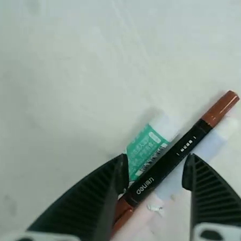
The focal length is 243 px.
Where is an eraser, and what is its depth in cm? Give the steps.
Location: (148, 145)
Opposite edges: (136, 136), (157, 156)
Apparent span = sqrt((157 - 136)**2 + (156 - 136)**2) = 29 px
Real span ~ 2.0 cm
Distance from the camera = focal length * real span / apparent span = 243 * 2.0 / 29 = 16.8 cm
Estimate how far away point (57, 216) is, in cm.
9.0
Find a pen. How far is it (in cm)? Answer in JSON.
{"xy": [183, 147], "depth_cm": 16.3}
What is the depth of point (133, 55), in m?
0.169
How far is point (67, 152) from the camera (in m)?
0.183
